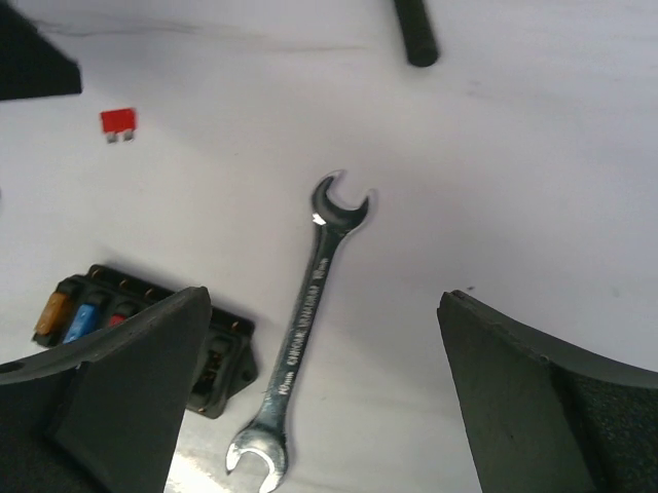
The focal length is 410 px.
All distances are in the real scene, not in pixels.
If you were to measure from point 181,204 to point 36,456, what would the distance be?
0.588 feet

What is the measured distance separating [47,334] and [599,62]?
0.338 metres

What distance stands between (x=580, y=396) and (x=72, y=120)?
27.7 centimetres

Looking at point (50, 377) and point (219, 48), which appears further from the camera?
point (219, 48)

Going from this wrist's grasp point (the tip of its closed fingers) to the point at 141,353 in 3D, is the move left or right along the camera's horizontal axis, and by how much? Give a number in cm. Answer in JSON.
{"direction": "left", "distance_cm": 4.0}

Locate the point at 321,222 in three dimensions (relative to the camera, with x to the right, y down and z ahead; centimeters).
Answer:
(-0.6, -1.5, 22.6)

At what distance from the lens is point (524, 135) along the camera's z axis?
0.237m

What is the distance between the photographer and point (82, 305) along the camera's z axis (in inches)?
7.26

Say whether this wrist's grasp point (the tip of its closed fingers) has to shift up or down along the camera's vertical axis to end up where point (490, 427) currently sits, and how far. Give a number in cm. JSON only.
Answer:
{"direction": "down", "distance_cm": 2.9}

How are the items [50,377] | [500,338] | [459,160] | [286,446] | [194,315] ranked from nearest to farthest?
[50,377] → [500,338] → [194,315] → [286,446] → [459,160]

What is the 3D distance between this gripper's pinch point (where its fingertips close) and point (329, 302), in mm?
72

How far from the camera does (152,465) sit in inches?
4.04

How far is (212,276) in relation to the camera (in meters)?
0.222

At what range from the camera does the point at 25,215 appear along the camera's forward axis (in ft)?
0.745

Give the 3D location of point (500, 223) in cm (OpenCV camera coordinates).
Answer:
(9.5, -1.5, 22.8)

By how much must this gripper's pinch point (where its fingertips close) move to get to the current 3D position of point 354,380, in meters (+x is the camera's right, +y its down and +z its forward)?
(0.017, 0.052, 0.065)

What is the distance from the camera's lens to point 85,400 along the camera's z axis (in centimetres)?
7.4

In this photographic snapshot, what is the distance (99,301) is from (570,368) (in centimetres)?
19.2

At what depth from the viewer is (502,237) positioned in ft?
0.745

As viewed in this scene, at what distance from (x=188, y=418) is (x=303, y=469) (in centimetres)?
6.6

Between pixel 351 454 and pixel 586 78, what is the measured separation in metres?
0.258

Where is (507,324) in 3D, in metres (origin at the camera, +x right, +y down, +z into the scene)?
(0.046, 0.020, 0.106)

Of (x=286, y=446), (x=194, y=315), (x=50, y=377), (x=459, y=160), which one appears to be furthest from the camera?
(x=459, y=160)

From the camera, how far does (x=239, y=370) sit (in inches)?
7.98

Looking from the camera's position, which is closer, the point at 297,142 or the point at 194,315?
the point at 194,315

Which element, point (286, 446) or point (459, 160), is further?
point (459, 160)

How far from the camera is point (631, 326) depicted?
0.220 metres
